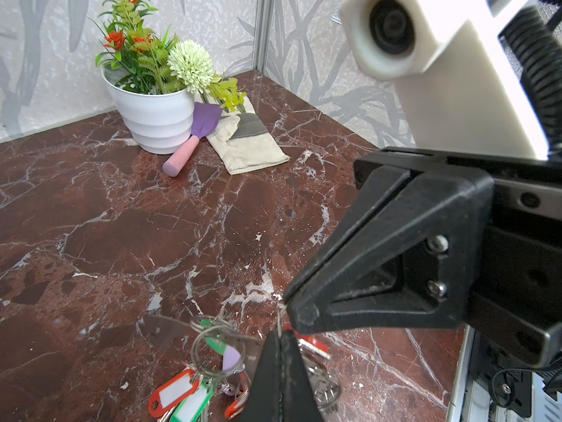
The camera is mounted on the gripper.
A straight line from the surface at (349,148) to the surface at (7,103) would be 64.1 centimetres long.
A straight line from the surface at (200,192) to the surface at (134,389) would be 25.5 centimetres long.
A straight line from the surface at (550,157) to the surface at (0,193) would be 54.7 centimetres long.
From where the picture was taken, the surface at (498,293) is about 9.7 centimetres away.
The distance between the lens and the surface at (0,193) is 32.9 centimetres.
